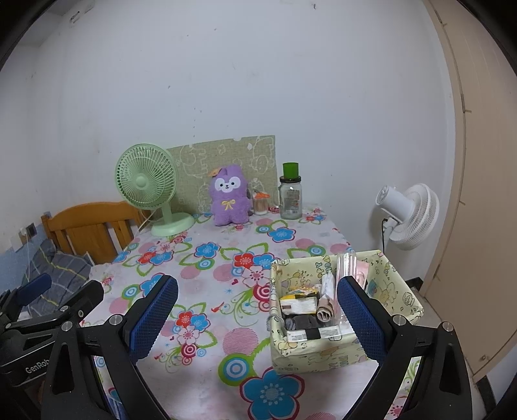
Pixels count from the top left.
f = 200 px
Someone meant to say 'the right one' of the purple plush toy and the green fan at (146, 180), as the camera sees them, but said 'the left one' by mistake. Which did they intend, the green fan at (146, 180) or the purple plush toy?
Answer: the purple plush toy
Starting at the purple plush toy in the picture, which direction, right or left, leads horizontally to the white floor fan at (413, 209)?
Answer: right
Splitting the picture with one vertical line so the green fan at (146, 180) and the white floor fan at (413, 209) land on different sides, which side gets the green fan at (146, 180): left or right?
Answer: left
